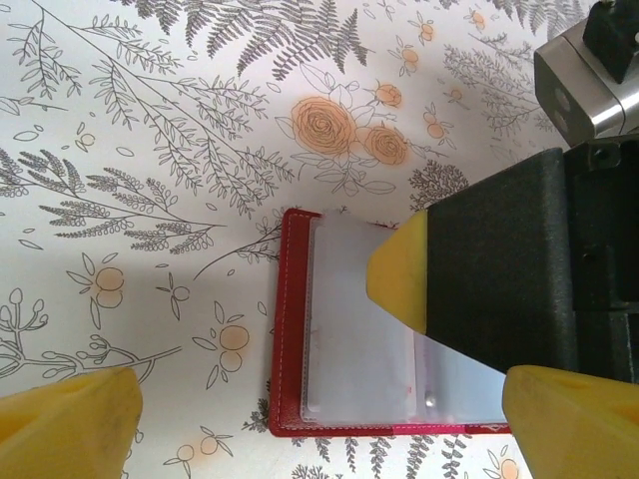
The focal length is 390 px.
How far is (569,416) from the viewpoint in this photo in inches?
2.93

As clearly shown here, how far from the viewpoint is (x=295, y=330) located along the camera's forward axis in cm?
17.6

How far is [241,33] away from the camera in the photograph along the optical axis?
0.23 m

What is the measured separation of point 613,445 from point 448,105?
0.25m

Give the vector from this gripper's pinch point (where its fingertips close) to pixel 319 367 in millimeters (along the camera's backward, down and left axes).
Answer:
(-81, 23, 3)

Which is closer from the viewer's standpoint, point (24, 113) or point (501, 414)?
point (24, 113)

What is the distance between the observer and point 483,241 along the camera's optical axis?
10.0 cm

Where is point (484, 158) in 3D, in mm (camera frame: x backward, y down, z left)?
(-266, -56, -111)

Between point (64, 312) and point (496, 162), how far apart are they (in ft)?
0.87

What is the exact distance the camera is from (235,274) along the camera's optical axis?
182 mm

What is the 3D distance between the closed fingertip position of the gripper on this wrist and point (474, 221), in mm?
56

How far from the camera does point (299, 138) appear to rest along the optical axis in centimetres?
21.9

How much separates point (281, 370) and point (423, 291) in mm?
87

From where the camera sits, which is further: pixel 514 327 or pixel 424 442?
pixel 424 442

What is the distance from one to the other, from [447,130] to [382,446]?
19.8 cm

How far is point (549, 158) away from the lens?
0.10 meters

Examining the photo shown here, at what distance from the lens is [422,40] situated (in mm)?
284

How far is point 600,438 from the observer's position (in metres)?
0.07

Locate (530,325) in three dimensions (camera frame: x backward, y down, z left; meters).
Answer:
(-0.091, 0.020, -0.049)

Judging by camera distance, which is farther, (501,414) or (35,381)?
(501,414)

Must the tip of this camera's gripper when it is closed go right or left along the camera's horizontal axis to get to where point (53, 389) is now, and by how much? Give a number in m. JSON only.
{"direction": "left", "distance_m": 0.057}

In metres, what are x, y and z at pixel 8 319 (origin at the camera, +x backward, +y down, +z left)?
(-0.147, 0.030, 0.120)

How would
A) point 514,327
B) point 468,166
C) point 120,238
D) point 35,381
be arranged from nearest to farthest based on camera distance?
1. point 514,327
2. point 35,381
3. point 120,238
4. point 468,166

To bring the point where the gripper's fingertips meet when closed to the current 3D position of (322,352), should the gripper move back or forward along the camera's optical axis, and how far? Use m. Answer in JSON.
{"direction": "forward", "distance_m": 0.084}

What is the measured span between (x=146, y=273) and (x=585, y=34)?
192 mm

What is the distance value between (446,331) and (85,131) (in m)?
0.18

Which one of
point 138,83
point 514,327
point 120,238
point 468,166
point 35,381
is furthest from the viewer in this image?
point 468,166
